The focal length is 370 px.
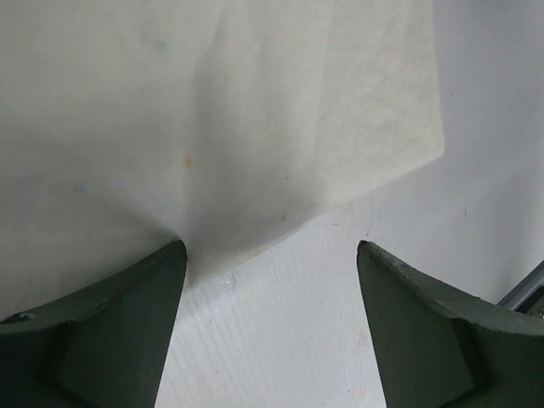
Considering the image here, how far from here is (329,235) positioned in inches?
7.93

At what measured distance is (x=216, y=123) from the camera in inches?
5.27

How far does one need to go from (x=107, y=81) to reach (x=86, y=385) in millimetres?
81

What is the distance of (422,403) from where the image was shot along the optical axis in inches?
3.36

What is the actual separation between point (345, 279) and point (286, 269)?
2.09 inches

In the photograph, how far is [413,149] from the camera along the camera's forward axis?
220mm

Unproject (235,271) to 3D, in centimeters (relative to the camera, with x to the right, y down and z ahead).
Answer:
(-1.7, 3.2, 17.2)

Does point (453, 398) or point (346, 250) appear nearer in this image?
point (453, 398)

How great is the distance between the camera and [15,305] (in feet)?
0.395

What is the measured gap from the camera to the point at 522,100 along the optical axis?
279mm

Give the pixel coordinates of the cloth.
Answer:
(205, 98)

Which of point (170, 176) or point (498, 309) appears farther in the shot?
point (170, 176)

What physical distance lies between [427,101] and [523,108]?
12.9 centimetres

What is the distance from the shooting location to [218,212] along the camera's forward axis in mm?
153

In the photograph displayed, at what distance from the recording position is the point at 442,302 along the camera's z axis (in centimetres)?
8.4

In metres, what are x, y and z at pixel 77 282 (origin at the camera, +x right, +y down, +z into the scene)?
(-0.069, 0.028, 0.128)

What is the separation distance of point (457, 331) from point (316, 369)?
195 mm

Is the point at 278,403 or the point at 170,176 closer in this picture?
the point at 170,176
